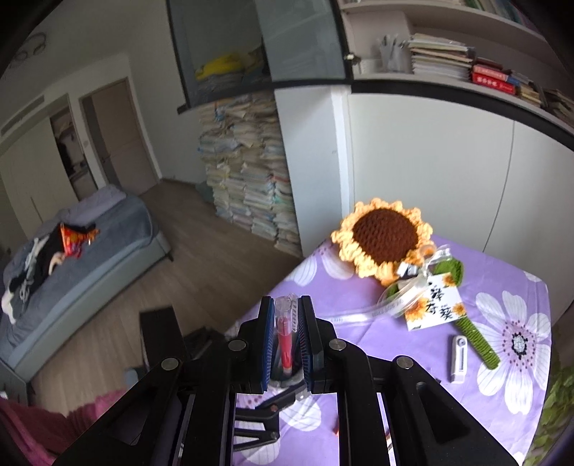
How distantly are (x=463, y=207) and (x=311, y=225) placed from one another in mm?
613

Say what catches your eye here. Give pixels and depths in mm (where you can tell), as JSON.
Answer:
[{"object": "red pen", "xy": [285, 340]}, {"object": "paper tag", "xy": [436, 304], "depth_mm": 279}]

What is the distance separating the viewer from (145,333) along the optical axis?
0.118m

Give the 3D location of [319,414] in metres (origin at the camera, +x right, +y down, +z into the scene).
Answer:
(0.044, 0.217, 0.221)

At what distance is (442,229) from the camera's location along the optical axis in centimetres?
59.4

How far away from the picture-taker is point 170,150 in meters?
2.483

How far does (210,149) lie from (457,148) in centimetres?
134.5

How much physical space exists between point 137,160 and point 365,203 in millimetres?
3664

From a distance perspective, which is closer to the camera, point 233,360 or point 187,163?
point 233,360

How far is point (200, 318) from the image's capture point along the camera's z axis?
997 millimetres

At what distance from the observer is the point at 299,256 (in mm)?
1226

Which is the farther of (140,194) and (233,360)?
(140,194)

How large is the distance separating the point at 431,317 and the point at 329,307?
0.170 meters

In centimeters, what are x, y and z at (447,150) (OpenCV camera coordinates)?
(45.0, -26.3, 45.0)

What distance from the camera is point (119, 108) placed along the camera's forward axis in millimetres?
2271

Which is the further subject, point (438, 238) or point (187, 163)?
point (187, 163)

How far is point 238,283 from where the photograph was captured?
1157 mm

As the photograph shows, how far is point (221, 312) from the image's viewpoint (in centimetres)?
102.0
